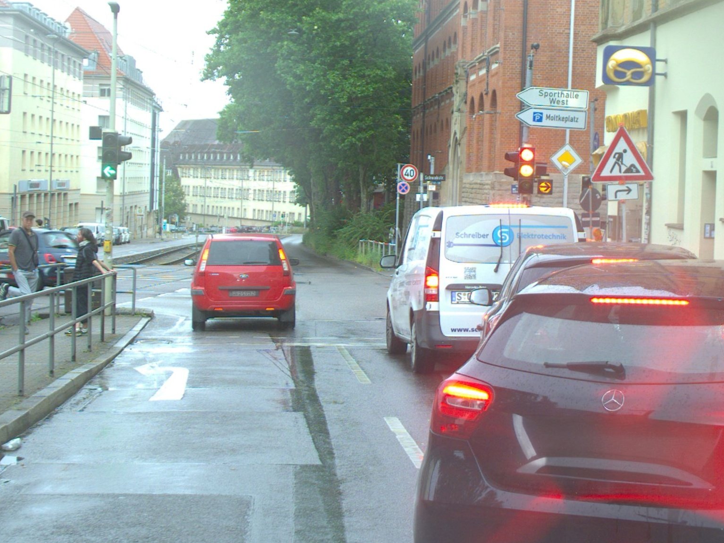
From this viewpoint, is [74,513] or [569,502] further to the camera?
[74,513]

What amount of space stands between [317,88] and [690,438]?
72.1 meters

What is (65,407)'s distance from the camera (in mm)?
13672

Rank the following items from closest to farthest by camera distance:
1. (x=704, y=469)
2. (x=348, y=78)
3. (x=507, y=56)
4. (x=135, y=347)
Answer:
(x=704, y=469)
(x=135, y=347)
(x=507, y=56)
(x=348, y=78)

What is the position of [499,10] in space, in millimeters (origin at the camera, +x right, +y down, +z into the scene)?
(5161, -9772, 61236)

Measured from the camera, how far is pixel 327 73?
7657cm

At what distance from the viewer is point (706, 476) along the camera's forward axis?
5.54 meters

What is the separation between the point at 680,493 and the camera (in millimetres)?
5569

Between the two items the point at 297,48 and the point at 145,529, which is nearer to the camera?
the point at 145,529

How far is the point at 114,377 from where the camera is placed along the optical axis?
1690 centimetres

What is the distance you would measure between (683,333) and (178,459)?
5.78 metres

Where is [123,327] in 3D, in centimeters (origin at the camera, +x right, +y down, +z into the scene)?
(-368, 86, 2501)

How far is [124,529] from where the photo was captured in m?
8.15

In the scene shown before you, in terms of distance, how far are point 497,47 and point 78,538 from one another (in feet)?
179

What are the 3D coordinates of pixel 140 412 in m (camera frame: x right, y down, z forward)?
(-1.88, 1.19, 13.74)

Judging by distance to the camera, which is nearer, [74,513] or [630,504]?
[630,504]

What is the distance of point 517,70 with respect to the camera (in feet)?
178

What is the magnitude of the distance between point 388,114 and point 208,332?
183 feet

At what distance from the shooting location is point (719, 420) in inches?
220

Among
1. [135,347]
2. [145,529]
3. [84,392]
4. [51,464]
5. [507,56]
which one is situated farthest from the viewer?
[507,56]

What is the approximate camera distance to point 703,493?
548 centimetres

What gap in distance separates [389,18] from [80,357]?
59.2 m

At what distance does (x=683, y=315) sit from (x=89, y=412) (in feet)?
29.3
